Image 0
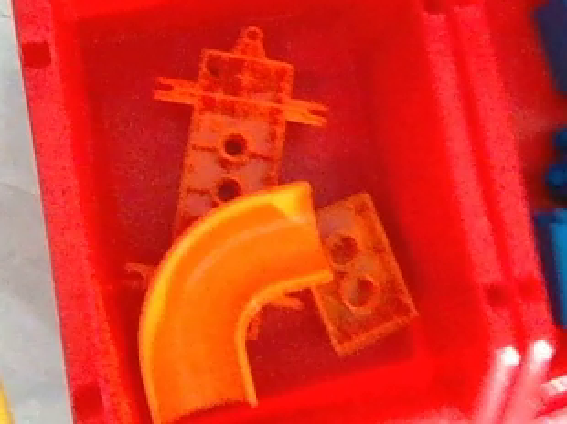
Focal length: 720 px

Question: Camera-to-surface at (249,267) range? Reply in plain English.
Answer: It's roughly 23.5 centimeters from the lens.

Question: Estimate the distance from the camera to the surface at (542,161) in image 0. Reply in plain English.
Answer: Around 28.7 centimeters.

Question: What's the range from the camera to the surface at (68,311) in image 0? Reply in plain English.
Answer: I'd estimate 19.1 centimeters.

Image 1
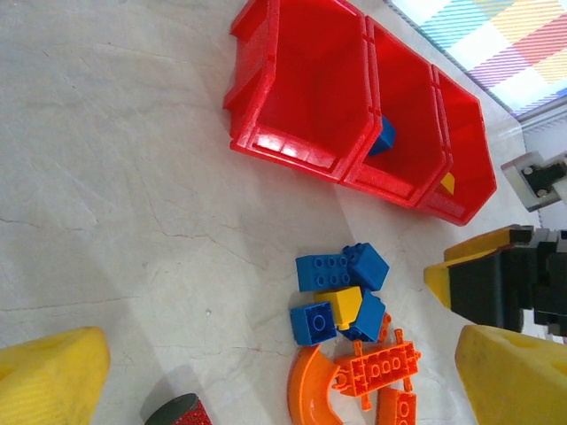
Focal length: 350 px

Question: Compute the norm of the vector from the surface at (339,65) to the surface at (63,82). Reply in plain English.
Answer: Around 26.5 centimeters, point to point.

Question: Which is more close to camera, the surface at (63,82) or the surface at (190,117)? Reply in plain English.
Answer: The nearer one is the surface at (63,82).

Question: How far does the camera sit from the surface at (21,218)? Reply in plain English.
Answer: 21.4 centimeters.

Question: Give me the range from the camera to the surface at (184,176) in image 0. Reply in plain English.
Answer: Its depth is about 24.8 centimeters.

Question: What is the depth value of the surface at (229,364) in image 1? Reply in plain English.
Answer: Approximately 26.8 centimeters.

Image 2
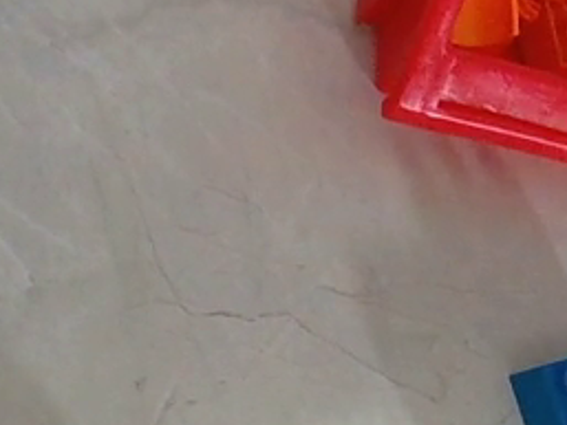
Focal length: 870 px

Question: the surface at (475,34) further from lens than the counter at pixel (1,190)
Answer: yes

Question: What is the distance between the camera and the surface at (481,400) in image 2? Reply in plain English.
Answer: Somewhere near 30.0 centimeters.

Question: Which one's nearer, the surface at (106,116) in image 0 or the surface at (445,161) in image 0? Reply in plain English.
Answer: The surface at (445,161) in image 0.

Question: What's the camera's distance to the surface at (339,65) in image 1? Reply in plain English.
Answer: Approximately 37.7 centimeters.

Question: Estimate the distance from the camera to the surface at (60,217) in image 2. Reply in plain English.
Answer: It's roughly 26.3 centimeters from the lens.

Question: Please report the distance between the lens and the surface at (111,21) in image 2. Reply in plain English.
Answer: 29.5 centimeters, roughly.

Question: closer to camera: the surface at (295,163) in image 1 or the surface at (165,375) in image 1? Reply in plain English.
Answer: The surface at (165,375) in image 1 is closer to the camera.

